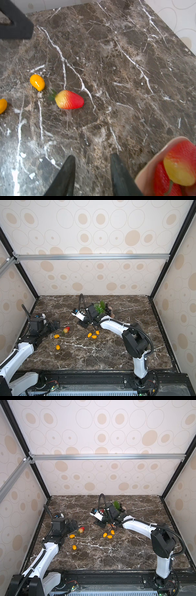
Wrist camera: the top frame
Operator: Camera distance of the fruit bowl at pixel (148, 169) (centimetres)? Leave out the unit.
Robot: 17.3
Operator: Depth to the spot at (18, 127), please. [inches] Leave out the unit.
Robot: 8.7
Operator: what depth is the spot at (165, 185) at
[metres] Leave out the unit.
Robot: 0.160
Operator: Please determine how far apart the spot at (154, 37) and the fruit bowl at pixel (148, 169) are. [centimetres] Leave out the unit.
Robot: 37.0
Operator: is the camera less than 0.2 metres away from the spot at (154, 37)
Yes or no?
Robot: No
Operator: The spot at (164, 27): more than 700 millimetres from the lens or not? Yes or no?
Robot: No
